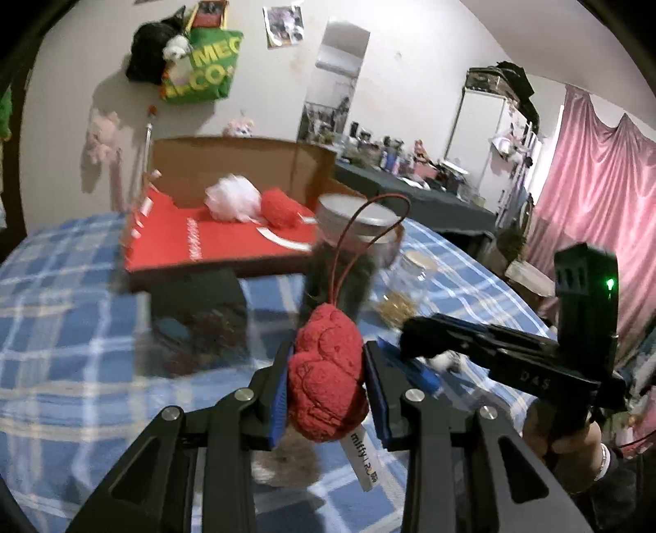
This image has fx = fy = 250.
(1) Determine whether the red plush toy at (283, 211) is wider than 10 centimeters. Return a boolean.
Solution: False
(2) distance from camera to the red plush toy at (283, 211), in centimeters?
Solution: Roughly 39.0 centimeters.
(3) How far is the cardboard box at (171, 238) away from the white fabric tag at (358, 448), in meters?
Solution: I'd say 0.344 meters.
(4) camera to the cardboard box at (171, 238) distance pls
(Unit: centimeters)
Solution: It's about 30.3 centimeters away.
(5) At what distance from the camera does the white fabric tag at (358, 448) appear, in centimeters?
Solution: Roughly 9.7 centimeters.
